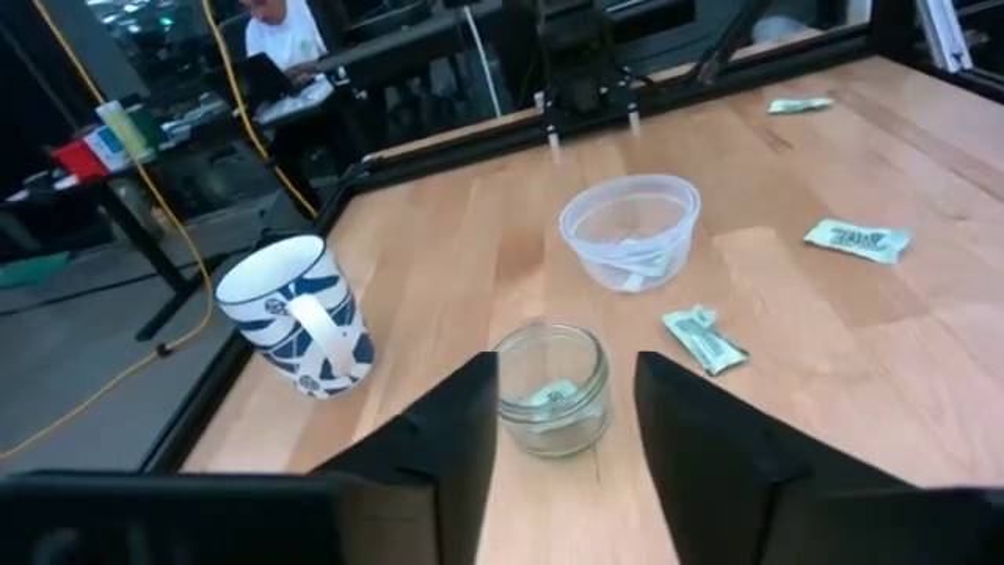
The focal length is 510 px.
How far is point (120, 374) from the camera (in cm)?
226.5
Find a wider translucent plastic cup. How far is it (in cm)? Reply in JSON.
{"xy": [629, 218], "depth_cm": 43.2}
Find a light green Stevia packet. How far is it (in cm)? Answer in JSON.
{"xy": [876, 244], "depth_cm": 35.1}
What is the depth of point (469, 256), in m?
0.50
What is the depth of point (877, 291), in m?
0.32
